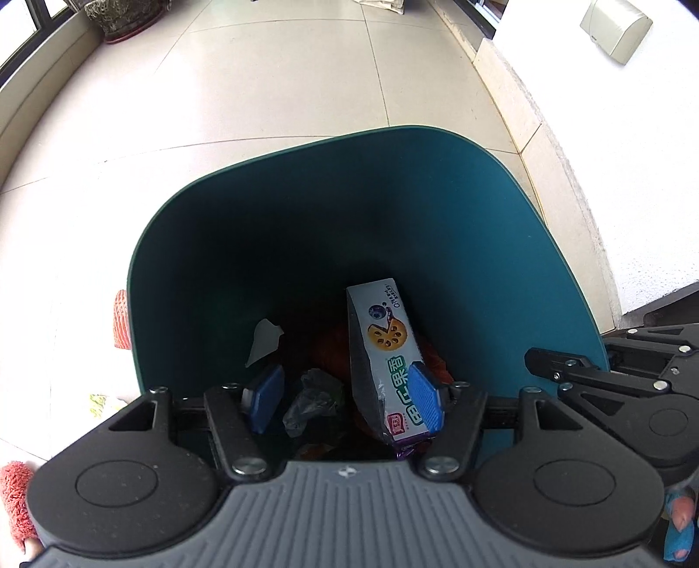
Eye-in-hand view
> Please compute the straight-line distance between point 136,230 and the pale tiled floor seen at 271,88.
Approximately 40.7 centimetres
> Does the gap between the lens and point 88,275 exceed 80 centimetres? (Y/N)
N
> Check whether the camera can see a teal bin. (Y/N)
Y
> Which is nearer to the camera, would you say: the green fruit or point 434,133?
I don't see any green fruit in this image.
